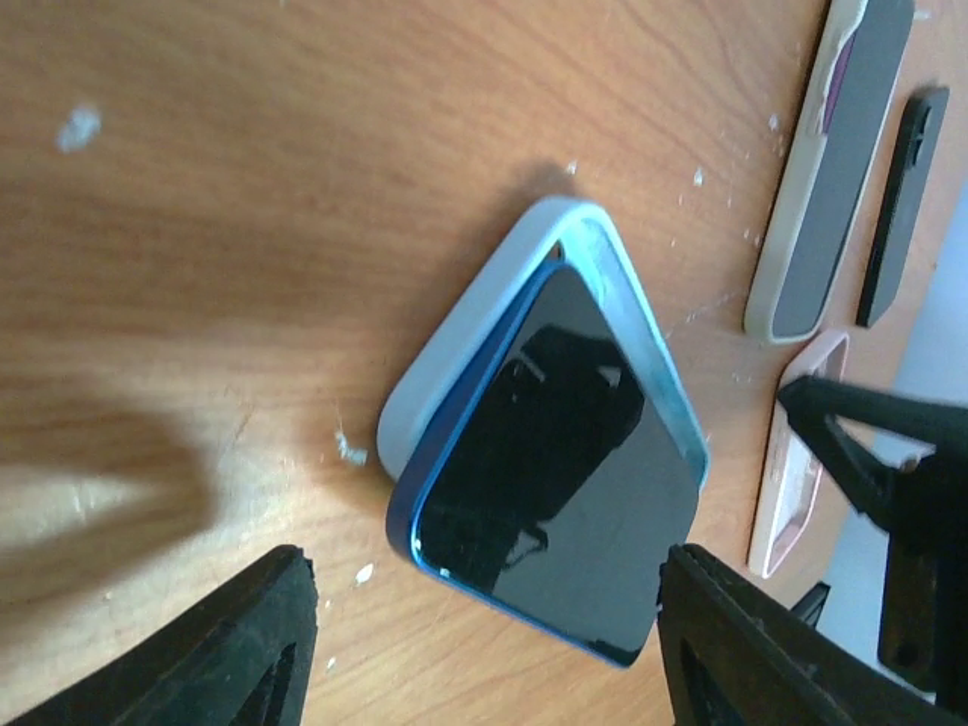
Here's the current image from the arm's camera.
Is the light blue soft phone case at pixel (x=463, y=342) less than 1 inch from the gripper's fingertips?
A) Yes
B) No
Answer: B)
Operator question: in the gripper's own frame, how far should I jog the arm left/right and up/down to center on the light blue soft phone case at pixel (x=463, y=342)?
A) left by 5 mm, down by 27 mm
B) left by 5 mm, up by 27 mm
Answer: B)
